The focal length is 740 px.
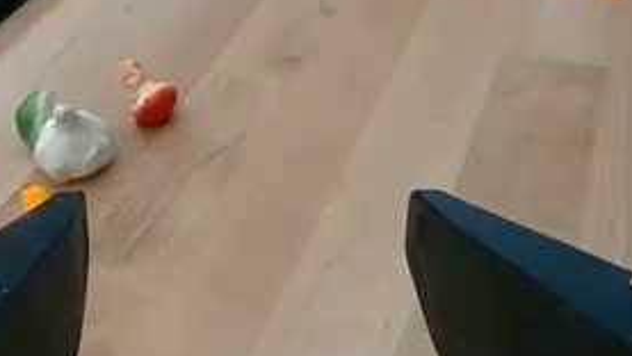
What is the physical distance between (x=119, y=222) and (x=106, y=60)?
5.14 inches

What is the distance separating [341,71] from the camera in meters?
0.387

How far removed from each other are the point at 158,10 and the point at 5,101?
0.112 meters

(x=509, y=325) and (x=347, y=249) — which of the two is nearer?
(x=509, y=325)

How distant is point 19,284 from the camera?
0.241 feet

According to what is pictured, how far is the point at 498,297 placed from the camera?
88 mm

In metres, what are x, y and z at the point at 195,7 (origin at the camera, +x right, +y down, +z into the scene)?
(-0.074, -0.104, 0.443)

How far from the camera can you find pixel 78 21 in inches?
17.42

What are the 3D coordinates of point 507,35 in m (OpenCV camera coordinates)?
(0.096, -0.074, 0.399)

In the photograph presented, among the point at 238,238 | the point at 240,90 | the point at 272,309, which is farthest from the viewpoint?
the point at 240,90

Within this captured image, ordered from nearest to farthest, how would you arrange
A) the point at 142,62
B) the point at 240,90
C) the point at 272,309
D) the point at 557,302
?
1. the point at 557,302
2. the point at 272,309
3. the point at 240,90
4. the point at 142,62

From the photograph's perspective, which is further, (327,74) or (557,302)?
(327,74)

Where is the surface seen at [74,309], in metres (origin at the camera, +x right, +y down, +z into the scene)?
(-0.032, 0.017, 0.095)

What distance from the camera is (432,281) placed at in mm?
104

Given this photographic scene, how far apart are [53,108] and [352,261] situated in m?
0.163

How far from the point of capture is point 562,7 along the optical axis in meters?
0.414

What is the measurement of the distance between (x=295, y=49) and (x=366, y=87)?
0.052 meters

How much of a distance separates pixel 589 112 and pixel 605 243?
0.249 feet

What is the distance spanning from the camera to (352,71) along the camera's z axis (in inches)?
15.19

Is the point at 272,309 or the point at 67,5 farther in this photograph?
the point at 67,5

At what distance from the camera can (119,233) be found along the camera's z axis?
1.032 feet

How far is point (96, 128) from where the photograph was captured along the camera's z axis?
334 millimetres

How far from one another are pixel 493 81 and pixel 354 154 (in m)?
0.083
